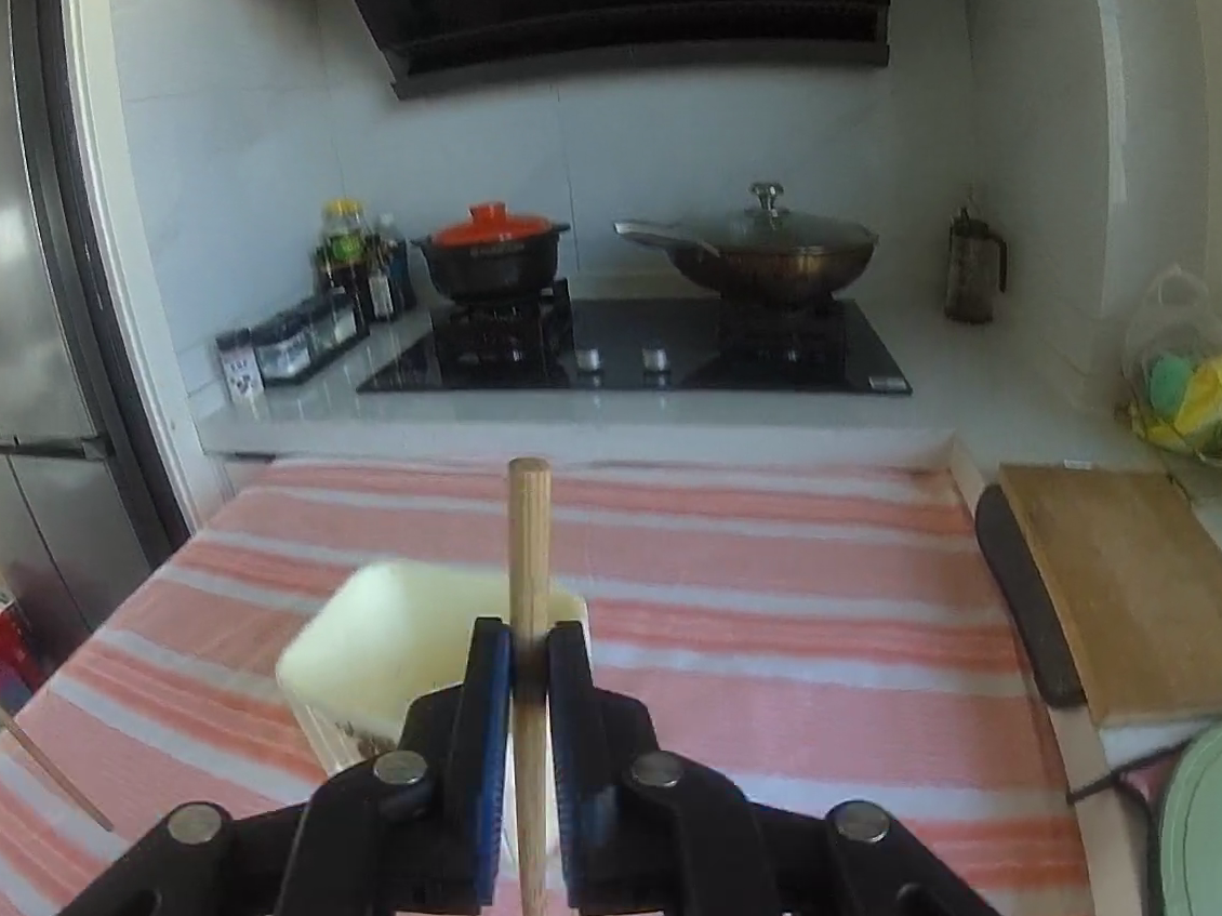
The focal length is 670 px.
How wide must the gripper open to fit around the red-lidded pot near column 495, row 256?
0.198 m
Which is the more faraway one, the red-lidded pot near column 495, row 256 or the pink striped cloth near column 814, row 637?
the red-lidded pot
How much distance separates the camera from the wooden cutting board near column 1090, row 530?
0.399 m
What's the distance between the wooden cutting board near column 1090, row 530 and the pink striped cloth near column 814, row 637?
0.266 m
